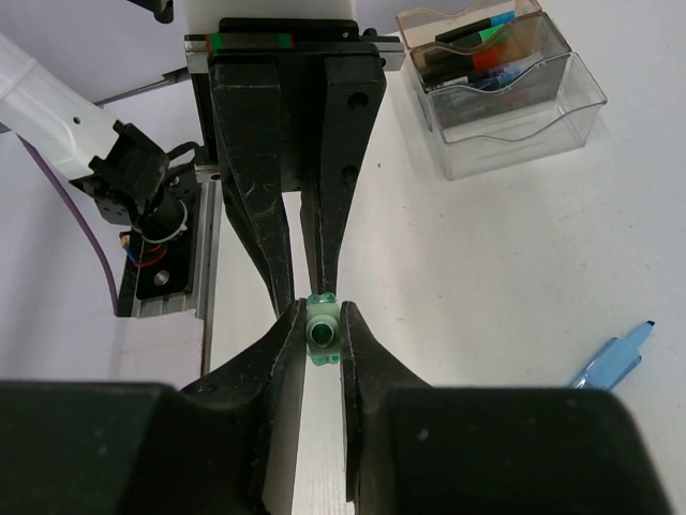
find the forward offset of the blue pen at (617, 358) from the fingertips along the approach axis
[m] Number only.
0.075
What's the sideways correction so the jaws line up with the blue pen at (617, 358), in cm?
right: 23.1
